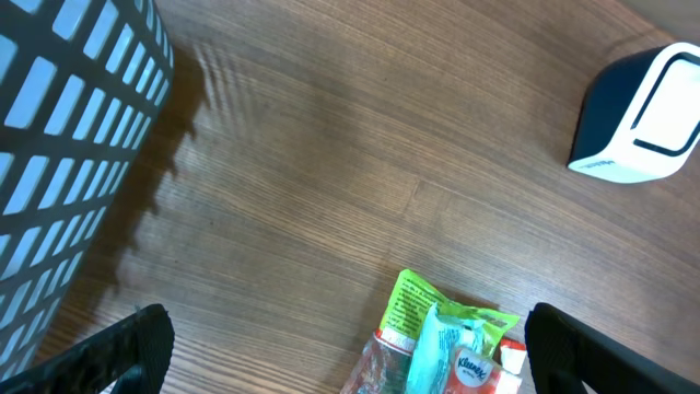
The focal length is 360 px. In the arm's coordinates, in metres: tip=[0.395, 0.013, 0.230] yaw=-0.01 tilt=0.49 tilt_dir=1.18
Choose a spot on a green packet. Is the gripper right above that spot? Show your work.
Green packet: at (413, 297)
Spot straight below the gripper: (298, 231)
Error right in the image: about 0.108 m
Error up in the image: about -0.060 m
Image right, in the arm's axes = (cos(yaw), sin(yaw)) = (cos(-0.01), sin(-0.01)) = (1.000, -0.010)
Image up, in the arm's axes = (-sin(yaw), cos(yaw)) = (0.010, 1.000)
Move = error right * image right + error up * image up = 0.108 * (1.000, -0.010) + (-0.060) * (0.010, 1.000) = (0.107, -0.061) m
Goal = tip + move = (0.395, 0.013) + (0.107, -0.061) = (0.502, -0.048) m
Distance to move = sqrt(0.107^2 + (-0.061)^2) = 0.123 m
Lined up (within 0.02 m)? 0.123 >= 0.02, so no
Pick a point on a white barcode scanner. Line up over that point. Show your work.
White barcode scanner: at (638, 131)
Spot straight below the gripper: (298, 231)
Error right in the image: about 0.308 m
Error up in the image: about 0.098 m
Image right, in the arm's axes = (cos(yaw), sin(yaw)) = (cos(-0.01), sin(-0.01)) = (1.000, -0.010)
Image up, in the arm's axes = (-sin(yaw), cos(yaw)) = (0.010, 1.000)
Move = error right * image right + error up * image up = 0.308 * (1.000, -0.010) + 0.098 * (0.010, 1.000) = (0.309, 0.095) m
Goal = tip + move = (0.395, 0.013) + (0.309, 0.095) = (0.704, 0.108) m
Distance to move = sqrt(0.309^2 + 0.095^2) = 0.323 m
Lined up before the move (within 0.02 m)? 0.323 >= 0.02, so no
